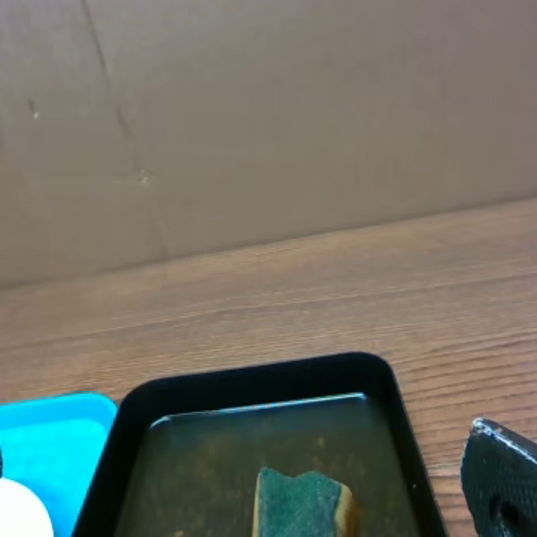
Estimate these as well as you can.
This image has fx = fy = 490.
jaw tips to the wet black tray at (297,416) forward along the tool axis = 8 in
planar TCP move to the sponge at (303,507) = right: 1 in, then down: 6 in
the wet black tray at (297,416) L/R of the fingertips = right
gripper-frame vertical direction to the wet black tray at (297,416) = down
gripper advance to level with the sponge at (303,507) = 4 in
